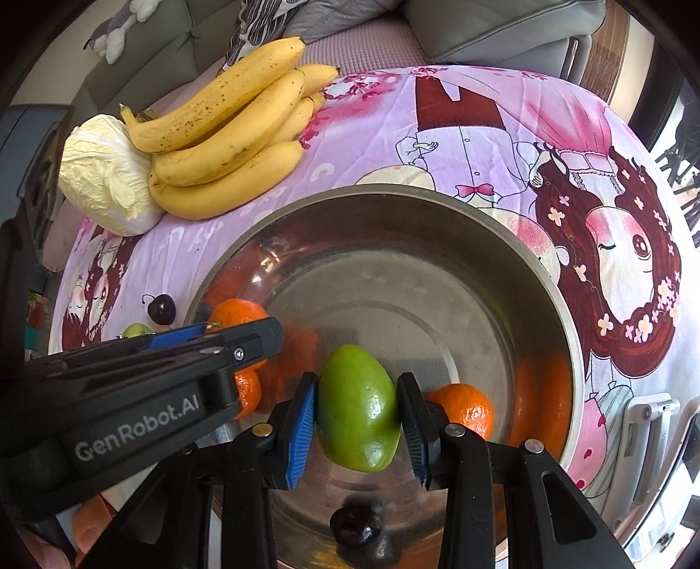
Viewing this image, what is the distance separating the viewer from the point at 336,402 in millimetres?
100

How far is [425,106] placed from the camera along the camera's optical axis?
7.76 inches

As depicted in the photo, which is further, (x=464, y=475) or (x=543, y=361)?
(x=543, y=361)

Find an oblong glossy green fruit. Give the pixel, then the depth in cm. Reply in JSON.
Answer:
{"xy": [359, 407], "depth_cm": 9.7}

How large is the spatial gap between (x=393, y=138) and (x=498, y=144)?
0.090 meters

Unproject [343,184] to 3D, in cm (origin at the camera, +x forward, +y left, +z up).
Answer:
(18.7, 0.8, 9.4)

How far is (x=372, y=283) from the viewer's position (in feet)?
0.539

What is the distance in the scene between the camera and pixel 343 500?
0.134m

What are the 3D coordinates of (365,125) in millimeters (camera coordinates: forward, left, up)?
(207, -10, 169)

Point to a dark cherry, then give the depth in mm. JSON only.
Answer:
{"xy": [356, 525], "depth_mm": 111}

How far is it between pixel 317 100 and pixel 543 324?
284 mm

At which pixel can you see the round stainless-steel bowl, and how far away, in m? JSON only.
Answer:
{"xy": [564, 307], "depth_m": 0.100}

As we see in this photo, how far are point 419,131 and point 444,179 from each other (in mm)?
66

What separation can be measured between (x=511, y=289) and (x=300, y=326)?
12.7 cm

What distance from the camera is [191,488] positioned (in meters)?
0.051

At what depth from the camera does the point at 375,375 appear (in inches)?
4.17

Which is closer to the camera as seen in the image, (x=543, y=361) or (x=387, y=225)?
(x=543, y=361)

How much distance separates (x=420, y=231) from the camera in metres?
0.148

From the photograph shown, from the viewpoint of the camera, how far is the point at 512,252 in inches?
4.58

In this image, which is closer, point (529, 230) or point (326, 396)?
point (326, 396)
